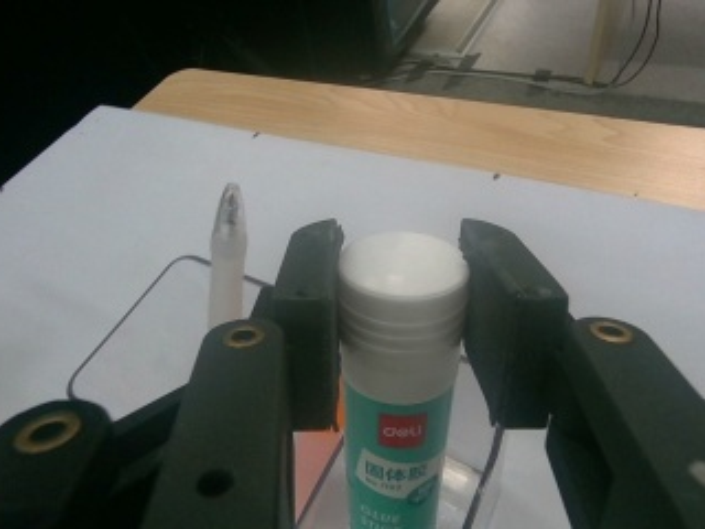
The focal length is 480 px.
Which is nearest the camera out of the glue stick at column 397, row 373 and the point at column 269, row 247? the glue stick at column 397, row 373
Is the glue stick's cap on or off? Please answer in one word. On
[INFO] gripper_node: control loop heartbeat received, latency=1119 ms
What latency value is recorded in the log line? The recorded latency is 1119 ms.
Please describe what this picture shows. A dark robotic gripper is positioned around a white-capped, teal-labelled glue stick above a white-covered table, with a pale pen-like object and a clear container with a dark rim nearby.
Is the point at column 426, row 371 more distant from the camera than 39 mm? yes
